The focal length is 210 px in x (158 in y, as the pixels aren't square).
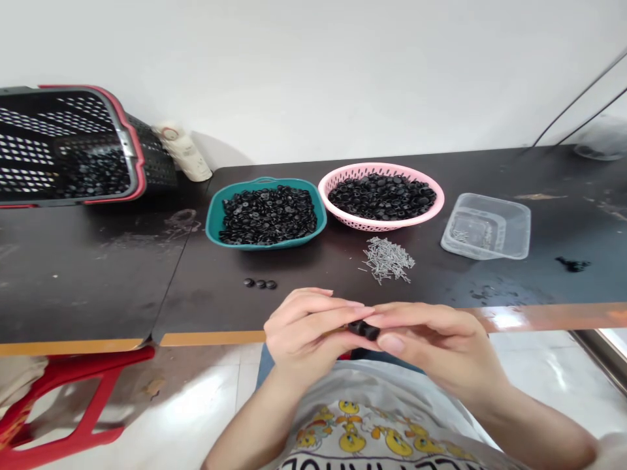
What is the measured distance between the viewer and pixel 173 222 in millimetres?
467

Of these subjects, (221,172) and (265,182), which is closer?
(265,182)

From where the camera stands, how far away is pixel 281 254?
0.42 metres

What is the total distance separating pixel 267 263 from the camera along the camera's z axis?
40.2 cm

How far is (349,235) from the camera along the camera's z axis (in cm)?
44.7

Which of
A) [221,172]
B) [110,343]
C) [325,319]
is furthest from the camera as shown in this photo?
[221,172]

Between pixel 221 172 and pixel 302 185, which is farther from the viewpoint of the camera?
pixel 221 172

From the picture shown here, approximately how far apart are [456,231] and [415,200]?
5.33 inches

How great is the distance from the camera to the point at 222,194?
1.362 feet

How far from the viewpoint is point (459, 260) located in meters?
0.41

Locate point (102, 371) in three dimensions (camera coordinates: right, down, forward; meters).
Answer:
(-0.752, 0.643, 0.676)

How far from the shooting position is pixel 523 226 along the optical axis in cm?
39.3

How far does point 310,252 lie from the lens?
1.377 ft

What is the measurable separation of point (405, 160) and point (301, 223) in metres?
0.47

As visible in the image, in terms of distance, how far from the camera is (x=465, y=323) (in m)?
0.15

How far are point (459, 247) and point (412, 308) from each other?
320mm

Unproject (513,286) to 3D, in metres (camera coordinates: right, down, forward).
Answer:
(0.335, 0.116, 0.376)

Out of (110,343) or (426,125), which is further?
(426,125)

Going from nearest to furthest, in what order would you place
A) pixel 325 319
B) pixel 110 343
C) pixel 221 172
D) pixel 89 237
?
pixel 325 319, pixel 110 343, pixel 89 237, pixel 221 172

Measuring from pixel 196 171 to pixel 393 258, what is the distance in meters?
0.56

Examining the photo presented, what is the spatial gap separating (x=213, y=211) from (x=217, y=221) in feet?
0.09

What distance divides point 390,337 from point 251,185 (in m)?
0.42

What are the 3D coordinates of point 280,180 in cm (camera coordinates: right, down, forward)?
(-7.4, -15.6, 44.1)
